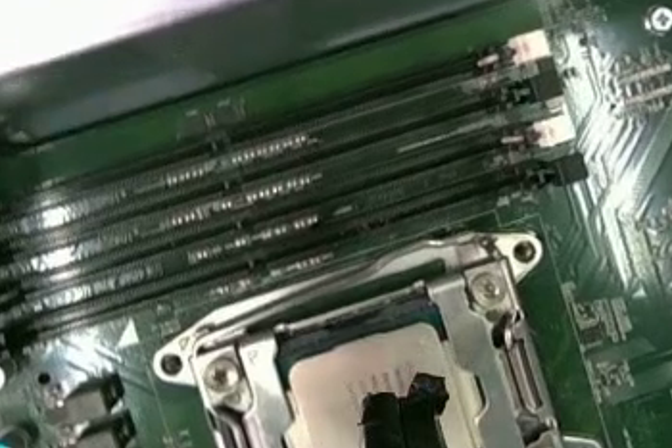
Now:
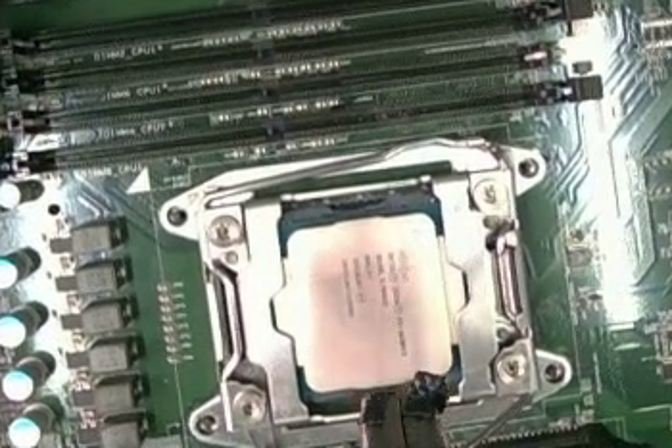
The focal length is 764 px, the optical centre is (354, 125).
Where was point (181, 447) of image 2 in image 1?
out of view
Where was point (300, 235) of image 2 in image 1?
[300, 365]
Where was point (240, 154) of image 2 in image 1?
[226, 290]
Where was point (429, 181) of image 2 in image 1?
[423, 286]
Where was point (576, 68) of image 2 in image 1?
[556, 148]
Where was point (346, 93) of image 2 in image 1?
[323, 208]
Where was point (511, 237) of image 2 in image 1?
[518, 328]
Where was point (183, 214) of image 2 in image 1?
[177, 360]
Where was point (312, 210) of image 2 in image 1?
[308, 336]
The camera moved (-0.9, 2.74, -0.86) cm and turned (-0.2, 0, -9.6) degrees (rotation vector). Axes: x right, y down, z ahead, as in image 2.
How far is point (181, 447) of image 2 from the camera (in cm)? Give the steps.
Same point in image 1: out of view, so can't triangulate
Depth ≈ 20.3 cm
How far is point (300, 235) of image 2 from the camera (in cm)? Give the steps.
Same point in image 1: (300, 365)
Lens distortion: small
With the camera's turn undone = (300, 365) rotated by (0.2, 0, 9.6) degrees = (261, 350)
Disparity in y = 350 − 235 = 115 px
Pixels from centre = 350 − 125 = 225 px
Depth = (focal length × move down − pixels from centre × move ahead) ÷ disparity = (764 × 2.74 − 225 × (-0.86)) ÷ 115 = (2093.36 − (-193.5)) ÷ 115 = 2286.86 ÷ 115 = 19.9 cm
